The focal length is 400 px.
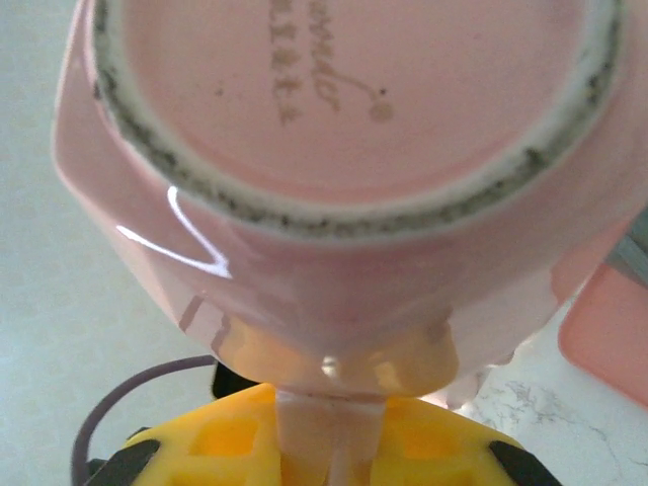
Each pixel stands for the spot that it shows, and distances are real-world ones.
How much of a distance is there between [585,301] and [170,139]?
0.475m

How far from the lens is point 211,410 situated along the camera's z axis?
0.243 ft

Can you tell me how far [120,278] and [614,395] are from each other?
2.229 feet

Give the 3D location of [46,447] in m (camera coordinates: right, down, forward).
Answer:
(-0.429, 0.310, 0.610)

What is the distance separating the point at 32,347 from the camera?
61.7cm

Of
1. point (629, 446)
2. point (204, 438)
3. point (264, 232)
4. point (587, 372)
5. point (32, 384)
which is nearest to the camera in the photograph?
point (264, 232)

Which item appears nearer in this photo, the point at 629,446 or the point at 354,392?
the point at 354,392

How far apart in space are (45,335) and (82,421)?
149 mm

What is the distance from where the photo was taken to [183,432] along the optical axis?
0.218 feet

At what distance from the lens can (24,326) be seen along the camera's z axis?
617 mm

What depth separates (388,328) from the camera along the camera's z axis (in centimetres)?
5.3

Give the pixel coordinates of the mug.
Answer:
(344, 101)

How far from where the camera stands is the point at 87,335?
0.641 m

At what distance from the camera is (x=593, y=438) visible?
1.156 ft

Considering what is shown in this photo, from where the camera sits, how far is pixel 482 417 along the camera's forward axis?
1.588 ft

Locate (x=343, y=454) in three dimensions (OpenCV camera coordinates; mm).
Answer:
(3, 34, 64)

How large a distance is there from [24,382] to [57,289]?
0.147 meters

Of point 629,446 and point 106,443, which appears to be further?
point 106,443
